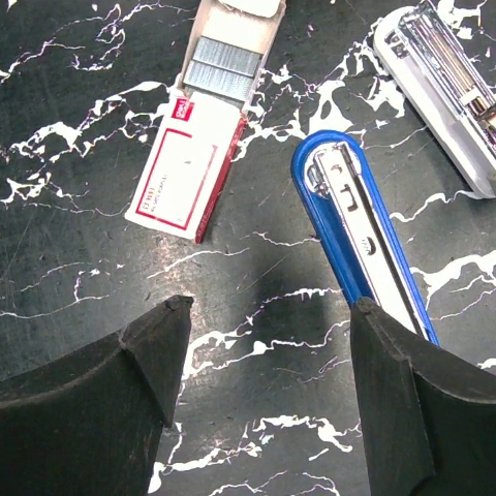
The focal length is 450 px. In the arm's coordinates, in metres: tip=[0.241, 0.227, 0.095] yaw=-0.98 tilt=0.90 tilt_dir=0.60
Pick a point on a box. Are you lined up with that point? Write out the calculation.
Box: at (236, 25)
Spot straight below the gripper: (273, 291)
Error right in the picture ≈ -0.018 m
Error up in the picture ≈ 0.134 m
Picture right, in the arm's axes = (cos(yaw), sin(yaw)) = (cos(-0.98), sin(-0.98)) = (0.557, -0.830)
Picture up, in the arm's axes = (-sin(yaw), cos(yaw)) = (0.830, 0.557)
Move = error right × picture right + error up × picture up = -0.018 × (0.557, -0.830) + 0.134 × (0.830, 0.557) = (0.101, 0.090) m
Target = tip + move = (0.241, 0.227) + (0.101, 0.090) = (0.342, 0.317) m
Distance to move = √(0.101² + 0.090²) = 0.135 m
Lined up (within 0.02 m)? 0.135 ≥ 0.02, so no
